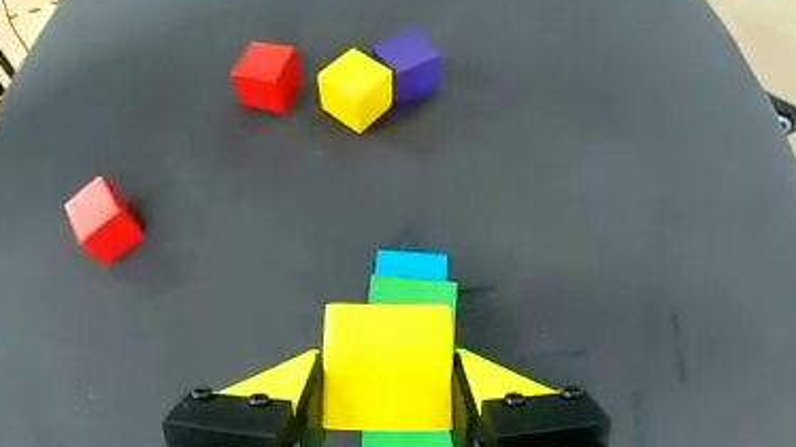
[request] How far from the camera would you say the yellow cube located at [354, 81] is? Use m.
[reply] ~0.238 meters
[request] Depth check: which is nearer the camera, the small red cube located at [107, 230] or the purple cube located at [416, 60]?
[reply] the small red cube
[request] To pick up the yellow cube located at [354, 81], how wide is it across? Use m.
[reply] ~0.040 meters
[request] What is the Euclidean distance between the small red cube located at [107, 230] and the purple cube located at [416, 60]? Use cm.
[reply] ~19.4 centimeters
